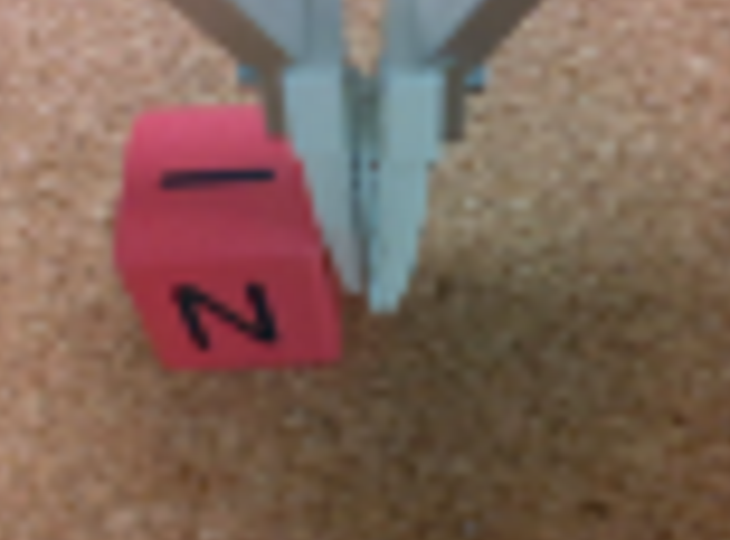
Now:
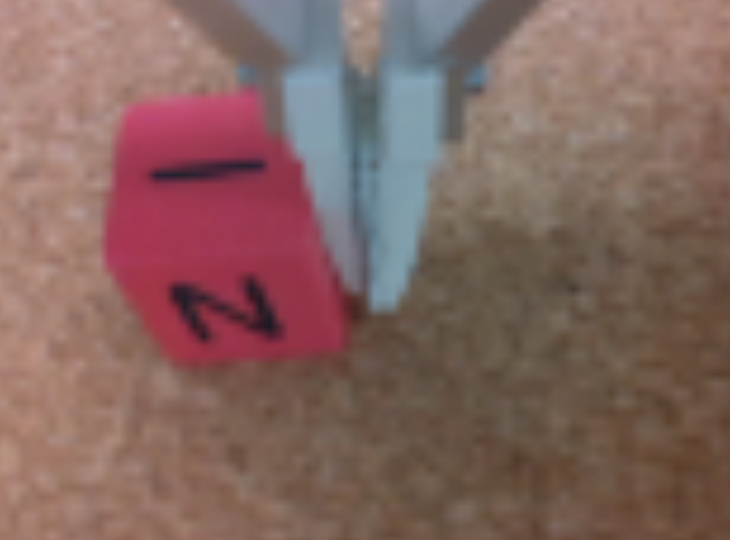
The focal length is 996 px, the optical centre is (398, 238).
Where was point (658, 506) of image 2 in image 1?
[311, 518]
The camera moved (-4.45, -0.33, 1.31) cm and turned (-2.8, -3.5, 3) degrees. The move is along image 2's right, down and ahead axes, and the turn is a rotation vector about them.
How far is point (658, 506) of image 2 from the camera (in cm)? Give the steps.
Same point in image 1: (311, 518)
Lens distortion: small
Without the rotation = (311, 518) rotated by (2.8, 3.5, -3) degrees = (386, 468)
Shift in x = 386 - 658 = -272 px
Pixels from centre = 386 - 398 = -12 px
Depth = (focal length * move right - pixels from centre * move ahead) / shift = (996 * (-4.45) - (-12) * 1.31) / (-272) = (-4432.2 - (-15.72)) / (-272) = -4416.48 / (-272) = 16.2 cm
